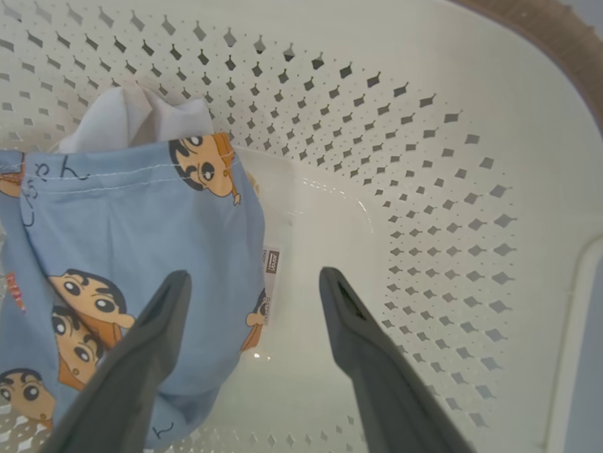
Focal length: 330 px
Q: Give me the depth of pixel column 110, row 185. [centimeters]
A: 12.2 cm
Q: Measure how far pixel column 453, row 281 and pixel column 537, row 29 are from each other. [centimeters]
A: 10.9 cm
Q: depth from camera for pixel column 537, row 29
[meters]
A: 0.097 m
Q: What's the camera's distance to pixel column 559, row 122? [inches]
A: 4.5 in
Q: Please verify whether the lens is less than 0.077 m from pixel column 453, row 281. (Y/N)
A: N
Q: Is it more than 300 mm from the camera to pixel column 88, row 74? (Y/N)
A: N
